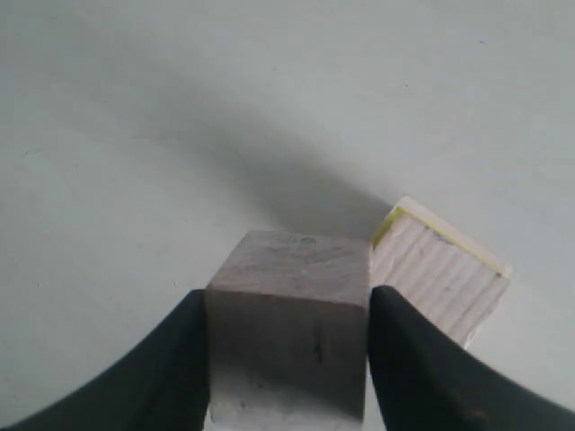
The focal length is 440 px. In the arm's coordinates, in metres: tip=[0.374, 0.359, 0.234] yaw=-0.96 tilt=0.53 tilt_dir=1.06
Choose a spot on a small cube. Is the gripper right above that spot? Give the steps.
Small cube: at (287, 332)
Going straight down, the gripper lands at: (292, 322)
Error right in the picture ≈ 0.003 m
Error up in the picture ≈ 0.001 m
Picture right, in the arm's axes = (cos(yaw), sin(yaw)) = (cos(-0.96), sin(-0.96)) = (0.574, -0.819)
Picture up, in the arm's axes = (-sin(yaw), cos(yaw)) = (0.819, 0.574)
Move = error right × picture right + error up × picture up = 0.003 × (0.574, -0.819) + 0.001 × (0.819, 0.574) = (0.003, -0.002) m
Goal = tip + move = (0.374, 0.359) + (0.003, -0.002) = (0.377, 0.357) m
Length of the move = √(0.003² + (-0.002)²) = 0.004 m
Lined up (within 0.02 m)? 0.004 < 0.02, so yes
